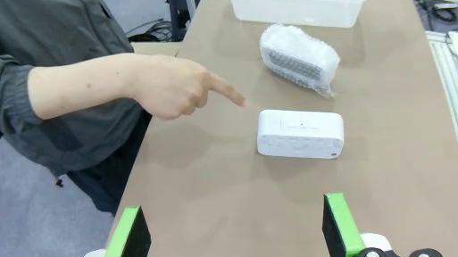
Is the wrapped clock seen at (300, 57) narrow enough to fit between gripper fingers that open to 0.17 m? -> Yep
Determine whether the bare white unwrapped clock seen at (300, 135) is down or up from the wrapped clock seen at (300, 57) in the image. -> down
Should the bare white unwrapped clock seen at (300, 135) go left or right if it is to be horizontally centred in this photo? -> left
